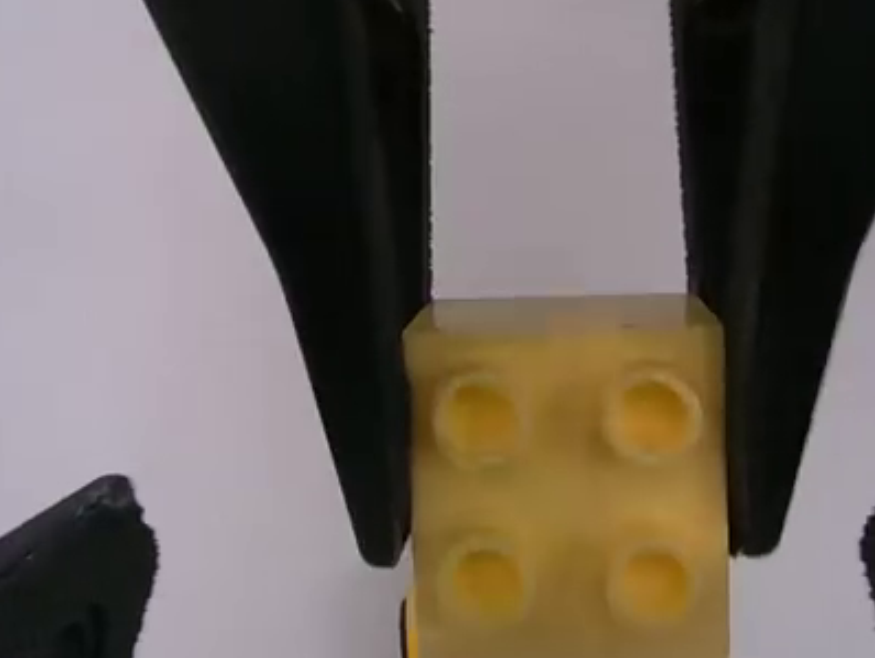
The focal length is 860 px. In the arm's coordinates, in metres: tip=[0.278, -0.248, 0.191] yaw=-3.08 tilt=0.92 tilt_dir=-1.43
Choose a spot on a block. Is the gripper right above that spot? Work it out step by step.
Block: pixel (568, 502)
Spot straight below the gripper: (502, 526)
Gap right in the picture ≈ 0.007 m
Gap up in the picture ≈ 0.002 m
Picture right, in the arm's axes = (cos(yaw), sin(yaw)) = (cos(-3.08), sin(-3.08)) = (-0.998, -0.062)
Picture up, in the arm's axes = (-sin(yaw), cos(yaw)) = (0.062, -0.998)
Move = gap right × picture right + gap up × picture up = 0.007 × (-0.998, -0.062) + 0.002 × (0.062, -0.998) = (-0.007, -0.002) m
Target = tip + move = (0.278, -0.248) + (-0.007, -0.002) = (0.271, -0.250) m
Distance to move = √((-0.007)² + (-0.002)²) = 0.007 m
Lined up (within 0.02 m)? 0.007 < 0.02, so yes
